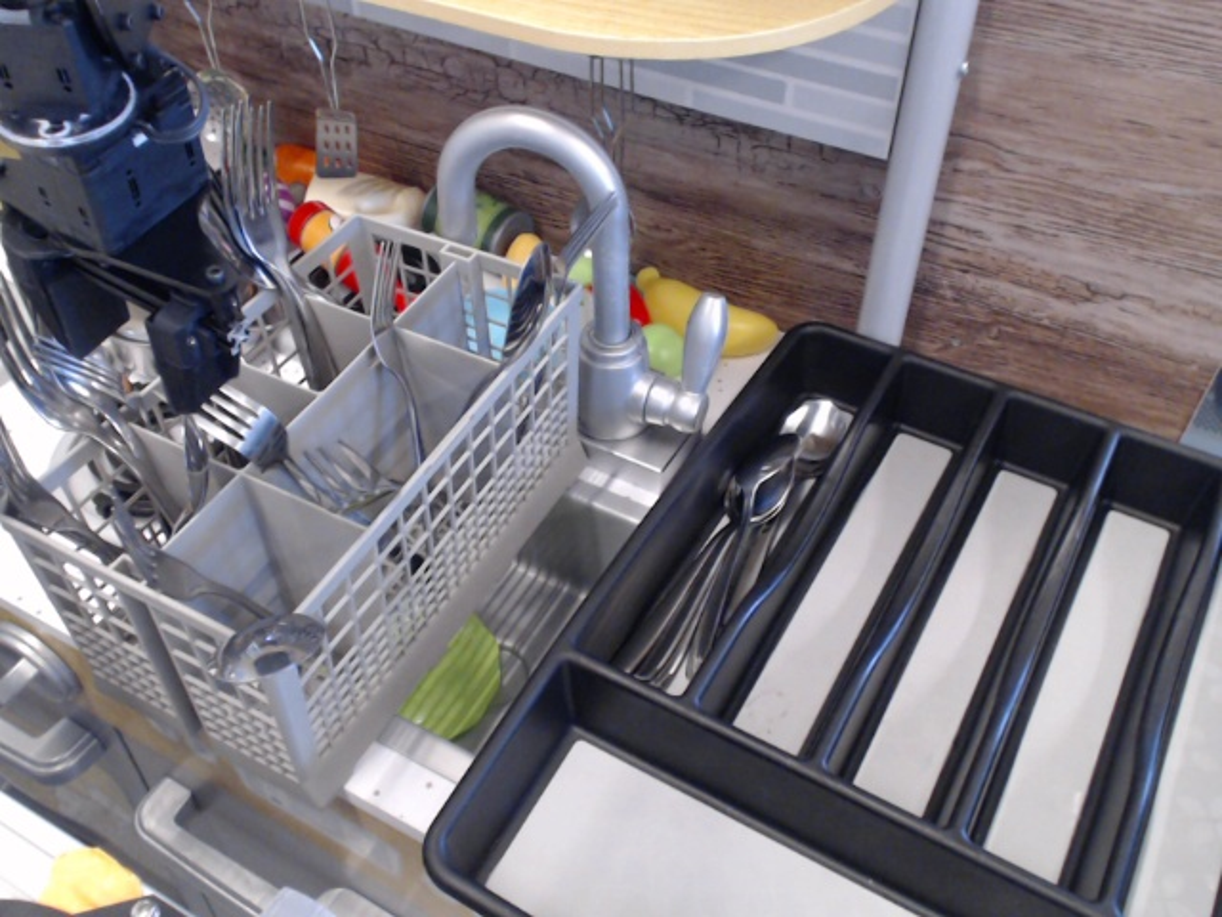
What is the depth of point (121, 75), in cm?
33.5
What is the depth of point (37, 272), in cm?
38.2
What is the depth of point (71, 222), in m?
0.35
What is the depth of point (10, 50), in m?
0.30
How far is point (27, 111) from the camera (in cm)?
32.0
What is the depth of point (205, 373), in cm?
39.4
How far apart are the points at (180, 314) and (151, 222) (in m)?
0.03
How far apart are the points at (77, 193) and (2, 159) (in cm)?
6.2
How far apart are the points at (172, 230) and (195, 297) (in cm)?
2.3
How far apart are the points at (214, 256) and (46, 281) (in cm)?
7.4
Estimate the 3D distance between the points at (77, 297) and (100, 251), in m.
0.06
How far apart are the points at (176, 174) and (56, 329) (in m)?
0.08
